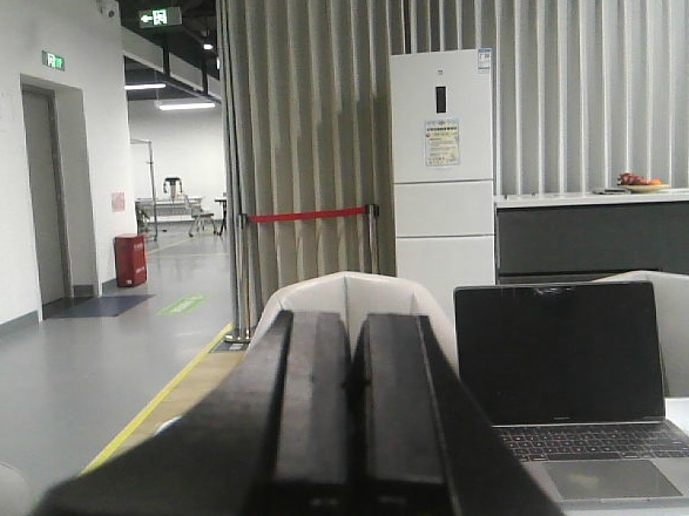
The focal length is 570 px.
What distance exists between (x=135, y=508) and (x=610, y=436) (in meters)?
0.89

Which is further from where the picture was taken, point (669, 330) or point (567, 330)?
point (669, 330)

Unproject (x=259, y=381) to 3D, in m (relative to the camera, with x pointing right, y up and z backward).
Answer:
(-0.013, -0.018, -0.087)

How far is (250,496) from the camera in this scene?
0.216 feet

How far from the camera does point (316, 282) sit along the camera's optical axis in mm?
1317

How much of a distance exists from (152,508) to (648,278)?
1.31 meters

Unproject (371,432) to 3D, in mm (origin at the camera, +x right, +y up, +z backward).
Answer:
(4, -24, -81)

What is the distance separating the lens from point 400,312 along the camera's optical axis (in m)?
1.28

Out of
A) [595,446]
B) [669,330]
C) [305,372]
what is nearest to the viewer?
[305,372]

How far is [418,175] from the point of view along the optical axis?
11.309 ft

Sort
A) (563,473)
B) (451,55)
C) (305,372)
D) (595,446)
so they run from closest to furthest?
(305,372), (563,473), (595,446), (451,55)

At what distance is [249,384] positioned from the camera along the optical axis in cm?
8.6

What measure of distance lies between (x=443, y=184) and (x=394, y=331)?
3.41 m

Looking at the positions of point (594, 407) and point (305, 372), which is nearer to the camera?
point (305, 372)

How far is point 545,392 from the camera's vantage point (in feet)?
2.90

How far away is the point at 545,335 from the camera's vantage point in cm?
88.3

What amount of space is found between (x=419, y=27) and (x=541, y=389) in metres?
3.50

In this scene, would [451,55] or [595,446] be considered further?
[451,55]

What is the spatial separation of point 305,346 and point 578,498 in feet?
2.27

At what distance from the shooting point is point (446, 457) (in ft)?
0.25

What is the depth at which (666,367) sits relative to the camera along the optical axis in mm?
1167

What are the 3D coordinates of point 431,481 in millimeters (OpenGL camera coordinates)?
(11, -27, -72)

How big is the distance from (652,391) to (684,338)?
353 millimetres
